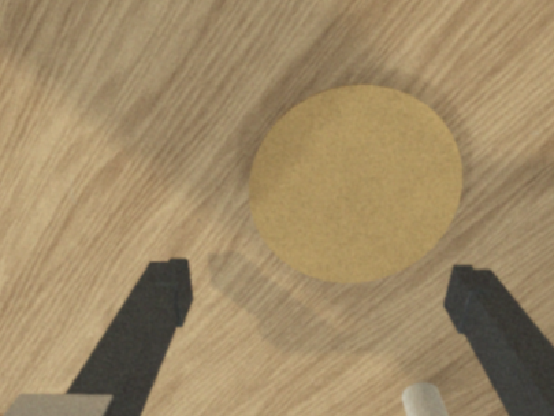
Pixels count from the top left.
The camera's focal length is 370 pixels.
is the spot at pixel [207, 405] more distant from the lens than the coaster at [354, 184]
yes
Please estimate how far the coaster at [354, 184] lies from the spot at pixel [37, 231].
15.5 cm
If I'm looking through this camera, how far away is the spot at pixel [506, 141]?
15.6 cm
Based on this photo, what's the distance between the spot at pixel [181, 158] and the spot at pixel [207, 405]?
16.4 cm
